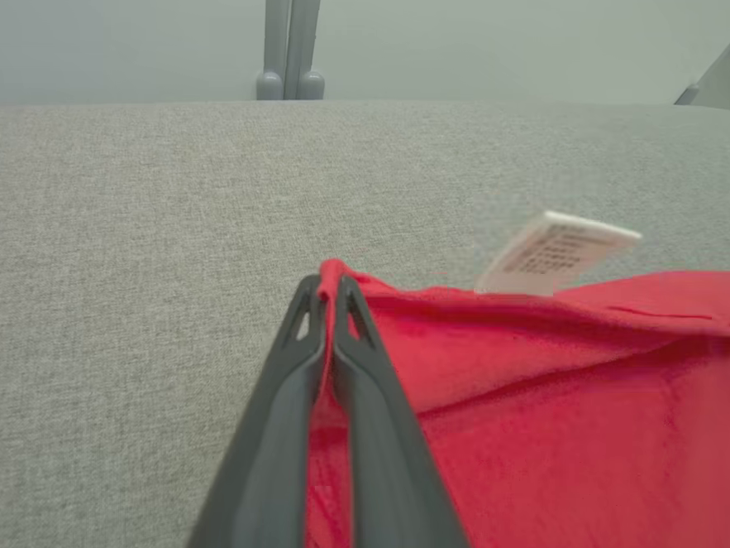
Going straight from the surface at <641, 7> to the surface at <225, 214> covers 90cm.
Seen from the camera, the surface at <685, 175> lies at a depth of 34cm.
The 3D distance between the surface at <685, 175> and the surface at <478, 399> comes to 30cm.
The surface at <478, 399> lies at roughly 17cm from the camera.
